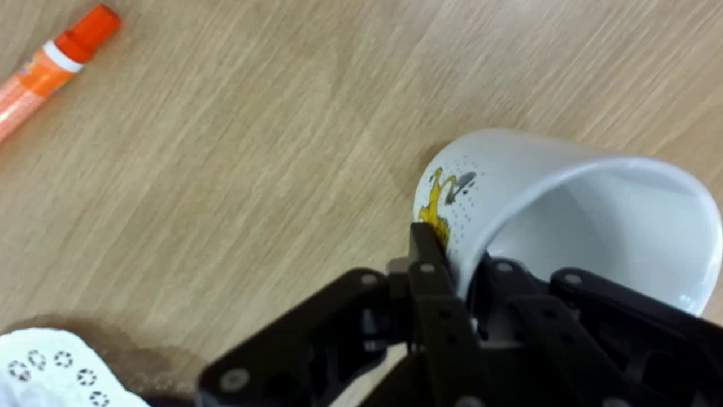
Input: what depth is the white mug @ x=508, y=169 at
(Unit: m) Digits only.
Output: 0.142
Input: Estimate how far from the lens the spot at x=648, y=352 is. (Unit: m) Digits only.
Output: 0.101
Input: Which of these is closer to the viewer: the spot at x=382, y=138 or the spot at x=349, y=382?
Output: spot at x=349, y=382
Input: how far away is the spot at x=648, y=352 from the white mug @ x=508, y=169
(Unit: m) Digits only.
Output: 0.066
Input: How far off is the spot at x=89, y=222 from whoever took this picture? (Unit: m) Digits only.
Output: 0.225
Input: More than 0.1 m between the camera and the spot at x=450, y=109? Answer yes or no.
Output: yes
